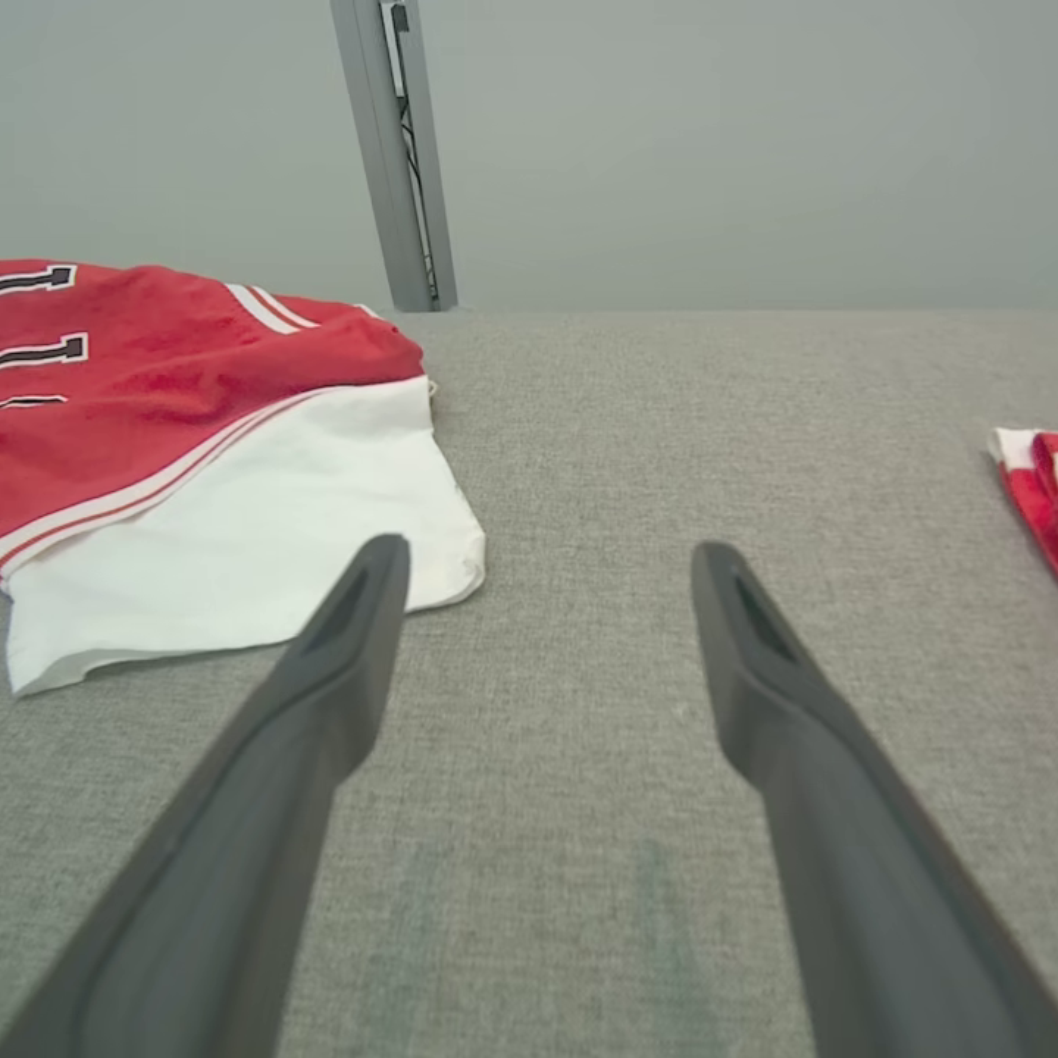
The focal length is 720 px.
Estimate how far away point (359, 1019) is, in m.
0.131
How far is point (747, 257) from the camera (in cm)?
62.4
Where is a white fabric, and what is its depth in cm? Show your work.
Pixel: (204, 575)
Opposite edges: (5, 582), (454, 481)
Apparent span = √((454 - 5)² + (582 - 481)²) = 460 px
Real span ≈ 13.5 cm
Distance from the camera = focal length · real span / apparent span = 720 · 13.5 / 460 = 21.1 cm
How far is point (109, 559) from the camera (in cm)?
21.6
